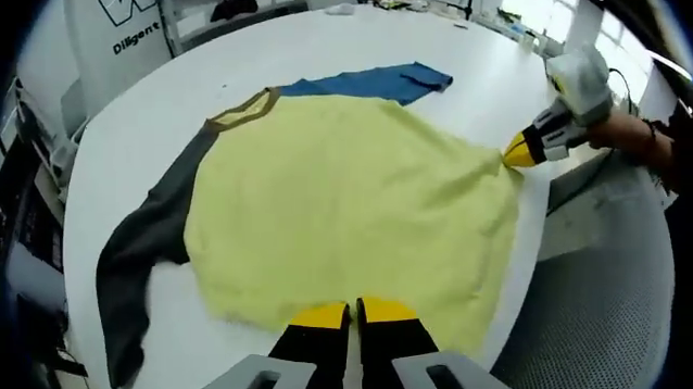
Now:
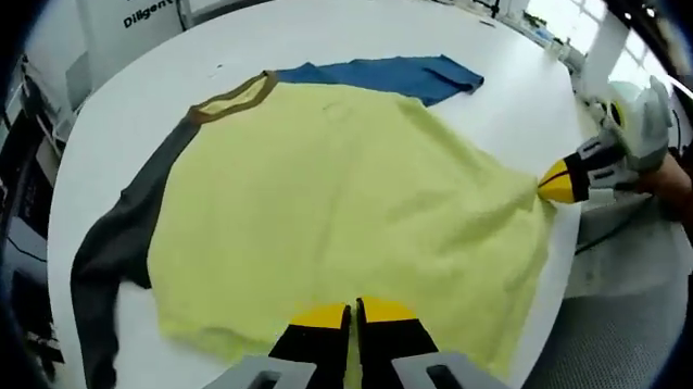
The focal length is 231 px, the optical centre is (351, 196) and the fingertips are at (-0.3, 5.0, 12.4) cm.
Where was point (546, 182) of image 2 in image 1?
[509, 152]
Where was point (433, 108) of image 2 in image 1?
[409, 106]
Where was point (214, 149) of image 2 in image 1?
[232, 153]
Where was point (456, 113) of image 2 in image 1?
[430, 109]
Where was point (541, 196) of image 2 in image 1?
[506, 164]
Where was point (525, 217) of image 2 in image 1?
[491, 181]
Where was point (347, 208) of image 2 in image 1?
[346, 185]
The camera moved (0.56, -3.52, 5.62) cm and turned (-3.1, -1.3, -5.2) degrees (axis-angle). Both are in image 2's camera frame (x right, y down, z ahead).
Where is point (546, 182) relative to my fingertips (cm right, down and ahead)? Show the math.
Same point in image 1: (509, 152)
Lens distortion: too large to triangulate
Depth: about 18.5 cm
Right of the camera: about 21.4 cm
Down from the camera: about -1.6 cm
Offset = (right, down, depth) - fingertips = (21.4, -1.6, 18.5) - (-0.3, 5.0, 12.4) = (21.7, -6.6, 6.1) cm
Between the fingers? no
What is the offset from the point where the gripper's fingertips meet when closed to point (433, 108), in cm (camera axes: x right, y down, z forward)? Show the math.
Same point in image 1: (409, 106)
Lens distortion: too large to triangulate
Depth: about 26.8 cm
Right of the camera: about 10.5 cm
Down from the camera: about -11.4 cm
Offset = (right, down, depth) - fingertips = (10.5, -11.4, 26.8) - (-0.3, 5.0, 12.4) = (10.8, -16.4, 14.4) cm
Between the fingers? no
